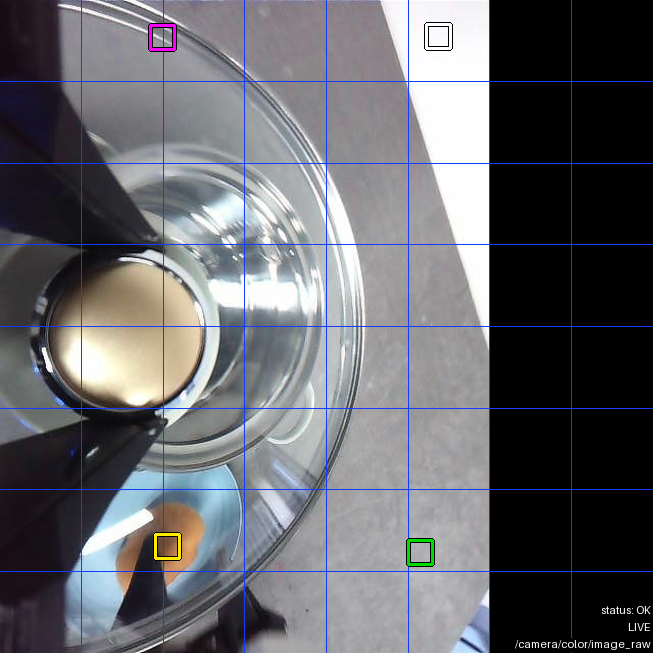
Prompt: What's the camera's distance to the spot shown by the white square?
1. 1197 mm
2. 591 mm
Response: 2

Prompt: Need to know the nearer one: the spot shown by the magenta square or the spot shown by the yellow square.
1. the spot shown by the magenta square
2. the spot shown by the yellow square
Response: 1

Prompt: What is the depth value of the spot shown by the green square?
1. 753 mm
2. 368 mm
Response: 1

